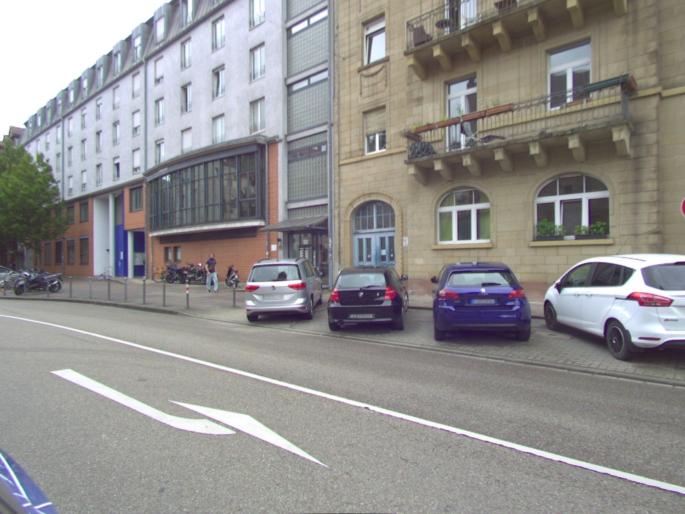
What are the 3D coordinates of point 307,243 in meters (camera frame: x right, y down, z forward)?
(-1.68, -0.64, 20.23)

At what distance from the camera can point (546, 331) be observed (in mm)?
8917

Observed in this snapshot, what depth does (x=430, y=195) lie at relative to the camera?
49.0ft

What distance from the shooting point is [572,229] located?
12221 millimetres

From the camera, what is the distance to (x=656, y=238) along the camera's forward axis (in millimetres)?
10677

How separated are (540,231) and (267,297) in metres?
8.34

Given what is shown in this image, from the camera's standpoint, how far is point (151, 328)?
10.8m

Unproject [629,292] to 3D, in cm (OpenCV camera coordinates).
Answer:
(431, 52, 638)

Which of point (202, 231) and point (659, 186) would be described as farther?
point (202, 231)

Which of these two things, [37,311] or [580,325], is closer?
[580,325]

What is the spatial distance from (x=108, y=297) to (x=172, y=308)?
7442 mm

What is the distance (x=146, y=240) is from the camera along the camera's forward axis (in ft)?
100.0

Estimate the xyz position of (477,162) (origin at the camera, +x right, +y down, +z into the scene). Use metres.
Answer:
(4.29, -2.92, 13.49)

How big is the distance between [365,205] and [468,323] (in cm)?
1075

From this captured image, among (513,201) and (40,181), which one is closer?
(513,201)

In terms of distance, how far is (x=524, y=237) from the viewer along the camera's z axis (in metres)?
12.8

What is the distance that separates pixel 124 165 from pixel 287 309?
2839cm

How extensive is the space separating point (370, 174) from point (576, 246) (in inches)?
320

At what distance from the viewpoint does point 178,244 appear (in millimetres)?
27536

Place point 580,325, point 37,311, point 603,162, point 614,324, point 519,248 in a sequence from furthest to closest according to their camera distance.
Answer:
point 37,311 → point 519,248 → point 603,162 → point 580,325 → point 614,324

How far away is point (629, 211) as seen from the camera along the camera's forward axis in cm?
1109

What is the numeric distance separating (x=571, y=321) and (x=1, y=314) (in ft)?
55.7

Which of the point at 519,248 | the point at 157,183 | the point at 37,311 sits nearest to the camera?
the point at 519,248
